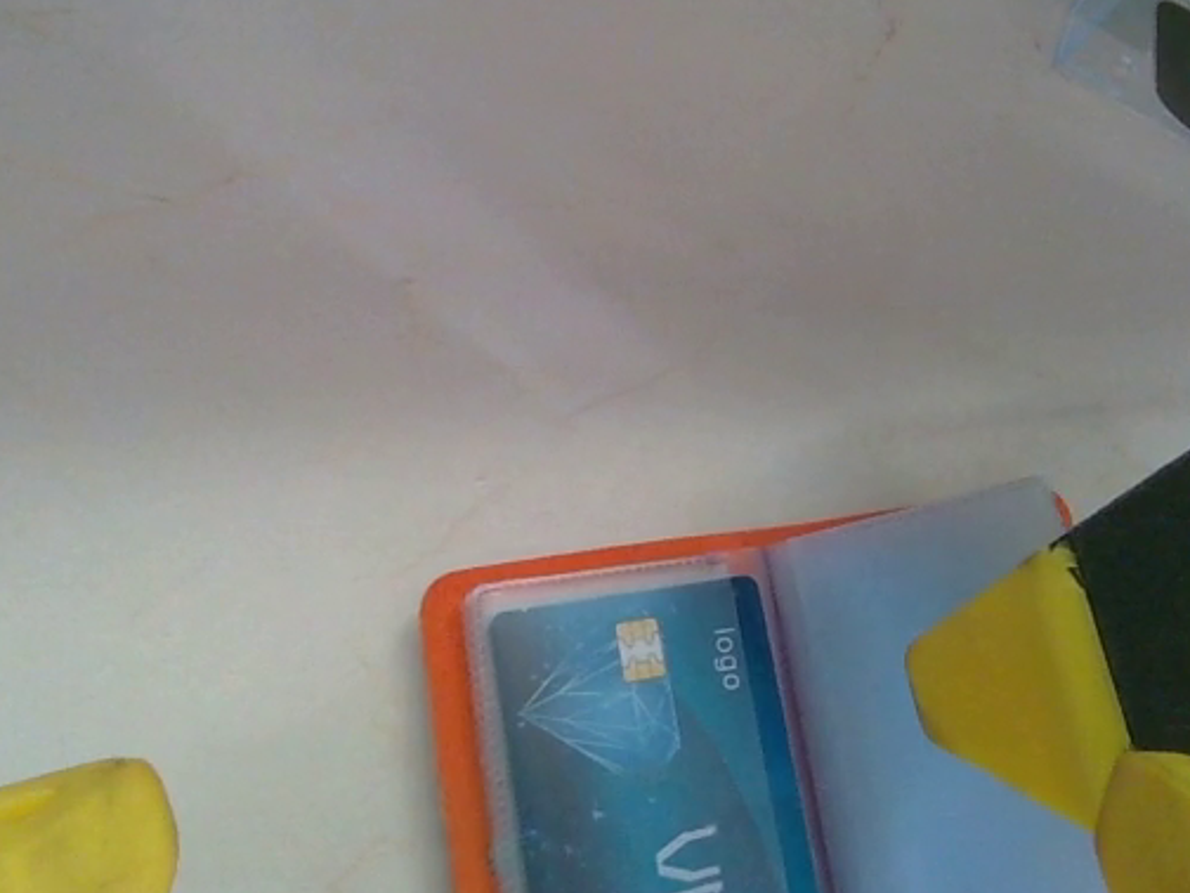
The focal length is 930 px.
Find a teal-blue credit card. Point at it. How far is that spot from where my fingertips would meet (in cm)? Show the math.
Where the fingertips would meet: at (633, 805), depth ≈ 9.4 cm
Teal-blue credit card: at (662, 823), depth ≈ 17.0 cm
Ahead = object depth - fingertip depth = 17.0 - 9.4 = 7.6 cm
Right of the fingertips ≈ 0.7 cm
Down from the fingertips ≈ 3.2 cm
Straight-line distance = √(ahead² + right² + down²) = √(7.6² + 0.7² + 3.2²) = 8.3 cm
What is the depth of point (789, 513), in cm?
20.2
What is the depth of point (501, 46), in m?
0.214
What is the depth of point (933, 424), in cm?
21.5
